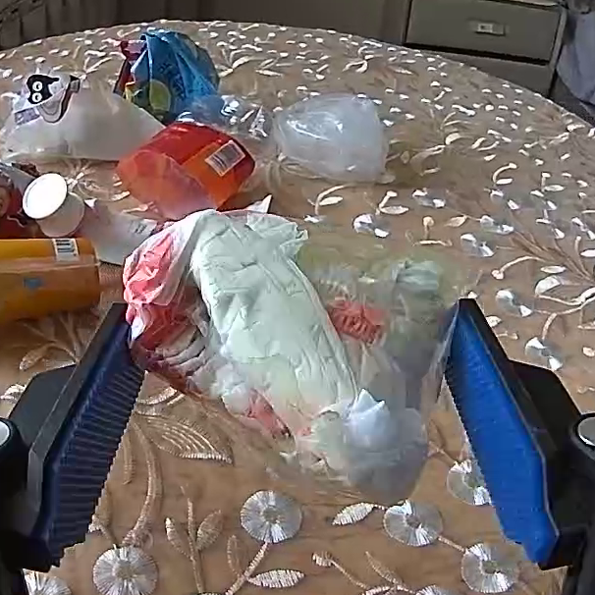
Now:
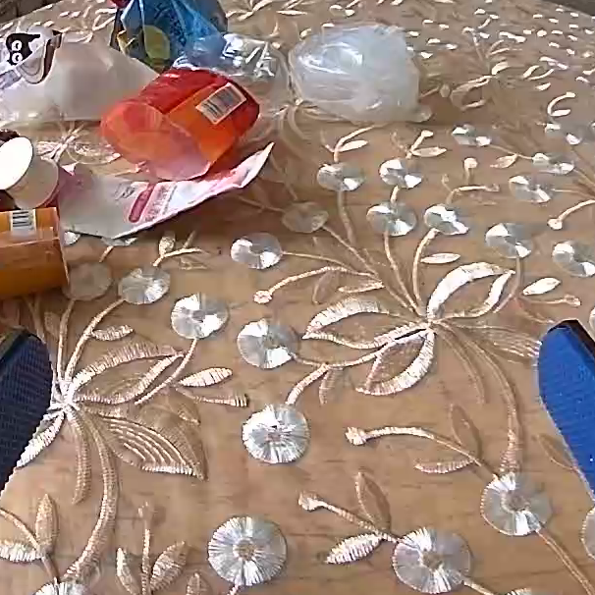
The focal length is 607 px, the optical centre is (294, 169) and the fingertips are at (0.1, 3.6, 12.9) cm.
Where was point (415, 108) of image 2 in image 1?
[382, 171]
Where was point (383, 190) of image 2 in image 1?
[357, 240]
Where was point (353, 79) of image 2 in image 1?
[333, 144]
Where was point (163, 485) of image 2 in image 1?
[198, 468]
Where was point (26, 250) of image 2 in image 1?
[68, 274]
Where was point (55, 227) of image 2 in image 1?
[94, 255]
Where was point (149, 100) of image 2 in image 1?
[159, 148]
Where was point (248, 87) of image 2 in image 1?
[246, 145]
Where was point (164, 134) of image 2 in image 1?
[167, 179]
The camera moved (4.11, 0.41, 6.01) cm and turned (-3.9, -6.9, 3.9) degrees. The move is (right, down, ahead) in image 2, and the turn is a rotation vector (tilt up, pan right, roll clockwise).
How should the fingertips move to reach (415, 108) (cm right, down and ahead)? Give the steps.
Same point in image 1: (382, 171)
Lens distortion: small
Without the rotation = (382, 171) rotated by (3.9, 6.9, -3.9) degrees = (457, 120)
Parallax in x = 457 − 415 = 42 px
Pixels from centre = 457 − 294 = 163 px
Depth = (focal length × move right − pixels from centre × move ahead) ÷ parallax = (607 × 4.11 − 163 × 6.01) ÷ 42 = (2494.77 − 979.63) ÷ 42 = 1515.14 ÷ 42 = 36.1 cm
Right of the camera = (x − centre x) × depth ÷ focal length = (415 − 294) × 36.1 ÷ 607 = 7.2 cm
Down from the camera = (y − centre y) × depth ÷ focal length = (108 − 169) × 36.1 ÷ 607 = -3.6 cm
From the fingertips = (right, down, depth) − fingertips = (7.2, -3.6, 36.1) − (0.1, 3.6, 12.9) = (7.1, -7.2, 23.2) cm
Between the fingers? no
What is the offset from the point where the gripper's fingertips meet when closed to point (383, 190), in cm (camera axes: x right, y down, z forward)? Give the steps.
Same point in image 1: (357, 240)
Lens distortion: small
Without the rotation = (357, 240) rotated by (3.9, 6.9, -3.9) degrees = (435, 192)
Parallax in x = 435 − 383 = 52 px
Pixels from centre = 435 − 294 = 141 px
Depth = (focal length × move right − pixels from centre × move ahead) ÷ parallax = (607 × 4.11 − 141 × 6.01) ÷ 52 = (2494.77 − 847.41) ÷ 52 = 1647.36 ÷ 52 = 31.7 cm
Right of the camera = (x − centre x) × depth ÷ focal length = (383 − 294) × 31.7 ÷ 607 = 4.6 cm
Down from the camera = (y − centre y) × depth ÷ focal length = (190 − 169) × 31.7 ÷ 607 = 1.1 cm
From the fingertips = (right, down, depth) − fingertips = (4.6, 1.1, 31.7) − (0.1, 3.6, 12.9) = (4.5, -2.5, 18.8) cm
Between the fingers? no
